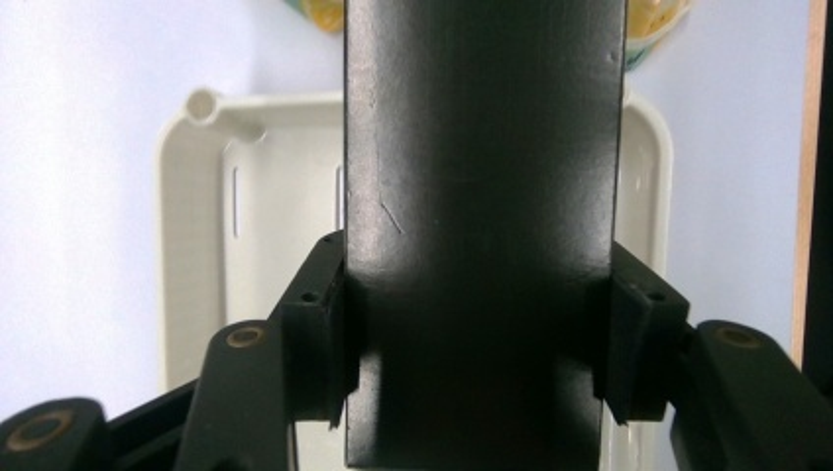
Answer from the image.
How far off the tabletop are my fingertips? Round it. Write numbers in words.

Nine centimetres

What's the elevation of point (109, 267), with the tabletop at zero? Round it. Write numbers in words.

Zero centimetres

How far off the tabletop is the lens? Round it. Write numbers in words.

Twenty centimetres

